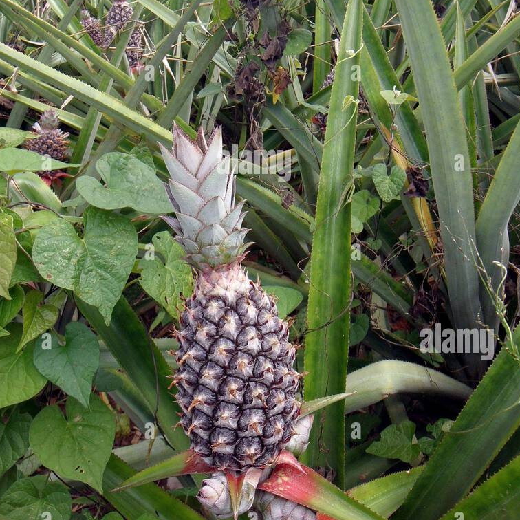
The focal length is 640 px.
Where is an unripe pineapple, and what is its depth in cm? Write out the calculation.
Location: (225, 320)
Endpoints: (199, 131), (247, 467)
Size in pixels = sqrt((247 - 199)**2 + (467 - 131)**2) = 339 px
Actual size ~ 25.5 cm
Distance = focal length * actual size / size in pixels = 640 * 25.5 / 339 = 48.1 cm
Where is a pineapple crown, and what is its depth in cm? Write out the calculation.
Location: (205, 199)
Endpoints: (178, 126), (218, 266)
Size in pixels = sqrt((218 - 178)**2 + (266 - 126)**2) = 146 px
Actual size ~ 11.0 cm
Distance = focal length * actual size / size in pixels = 640 * 11.0 / 146 = 48.2 cm
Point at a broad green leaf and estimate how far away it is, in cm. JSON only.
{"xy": [335, 253], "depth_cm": 63.7}
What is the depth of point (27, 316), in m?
0.60
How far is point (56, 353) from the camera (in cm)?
60.5
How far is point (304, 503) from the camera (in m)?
0.47
